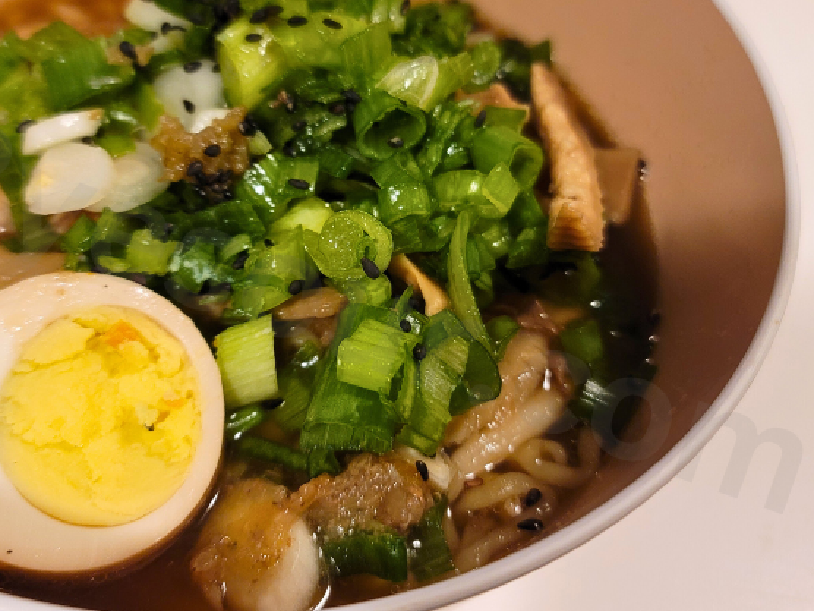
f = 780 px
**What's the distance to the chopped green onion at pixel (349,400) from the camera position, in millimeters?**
About 120 mm from the camera.

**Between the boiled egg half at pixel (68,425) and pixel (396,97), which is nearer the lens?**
That's the boiled egg half at pixel (68,425).

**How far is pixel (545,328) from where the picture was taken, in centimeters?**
14.4 cm.

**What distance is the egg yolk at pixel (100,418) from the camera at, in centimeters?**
Somewhere near 11.4 cm.

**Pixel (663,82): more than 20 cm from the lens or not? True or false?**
false

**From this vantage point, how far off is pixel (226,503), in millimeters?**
Close to 124 mm.

